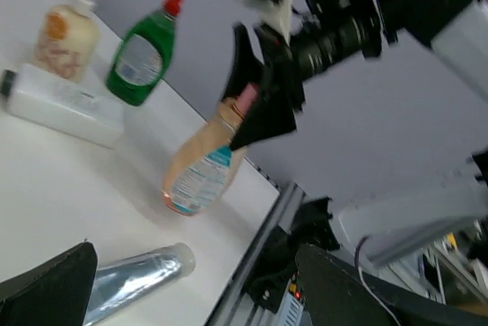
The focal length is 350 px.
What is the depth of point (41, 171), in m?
0.466
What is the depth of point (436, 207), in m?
0.452
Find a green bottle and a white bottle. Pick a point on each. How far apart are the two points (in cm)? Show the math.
Green bottle: at (142, 60), depth: about 61.1 cm
White bottle: at (44, 99), depth: about 48.3 cm
Gap across the image: about 15.7 cm
Depth gap = 61.1 - 48.3 = 12.8 cm
Straight-line distance = sqrt(gap across the image^2 + depth gap^2) = sqrt(15.7^2 + 12.8^2) = 20.3 cm
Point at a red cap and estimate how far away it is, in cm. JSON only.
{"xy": [171, 4], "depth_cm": 56.2}
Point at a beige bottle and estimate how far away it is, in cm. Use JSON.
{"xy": [70, 34], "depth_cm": 49.3}
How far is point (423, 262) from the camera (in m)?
1.035
